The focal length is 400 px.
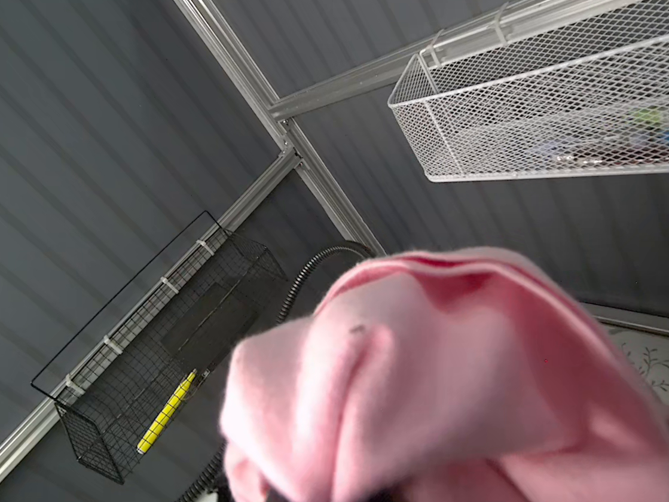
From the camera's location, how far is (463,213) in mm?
713

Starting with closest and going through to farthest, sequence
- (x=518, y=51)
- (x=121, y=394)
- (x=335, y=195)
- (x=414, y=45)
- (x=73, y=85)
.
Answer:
(x=518, y=51)
(x=414, y=45)
(x=73, y=85)
(x=121, y=394)
(x=335, y=195)

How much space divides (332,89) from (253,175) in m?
0.259

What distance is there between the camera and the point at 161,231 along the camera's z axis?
73.2cm

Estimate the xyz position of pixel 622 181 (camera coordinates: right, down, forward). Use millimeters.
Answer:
(346, -80, 478)

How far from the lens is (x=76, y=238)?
0.656m

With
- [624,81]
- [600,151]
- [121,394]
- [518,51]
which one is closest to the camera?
[624,81]

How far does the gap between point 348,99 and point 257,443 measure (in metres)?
0.655

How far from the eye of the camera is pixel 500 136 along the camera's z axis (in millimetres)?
378

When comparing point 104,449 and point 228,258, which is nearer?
point 104,449

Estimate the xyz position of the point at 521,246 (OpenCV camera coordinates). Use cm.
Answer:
(31.4, -1.0, 68.3)

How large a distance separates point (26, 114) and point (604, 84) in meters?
0.751

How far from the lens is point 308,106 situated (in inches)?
29.02

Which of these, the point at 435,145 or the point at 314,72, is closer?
the point at 435,145

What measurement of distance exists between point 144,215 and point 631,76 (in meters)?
0.705

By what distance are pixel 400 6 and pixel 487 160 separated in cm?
22.6

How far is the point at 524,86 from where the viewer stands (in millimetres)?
322

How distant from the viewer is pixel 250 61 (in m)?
0.766

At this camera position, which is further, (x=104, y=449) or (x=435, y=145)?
(x=104, y=449)

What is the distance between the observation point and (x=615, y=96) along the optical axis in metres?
0.313

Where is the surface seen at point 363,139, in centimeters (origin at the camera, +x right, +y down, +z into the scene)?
(5.2, -19.6, 73.3)

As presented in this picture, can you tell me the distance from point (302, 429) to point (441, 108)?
0.374 meters

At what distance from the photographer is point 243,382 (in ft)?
0.271
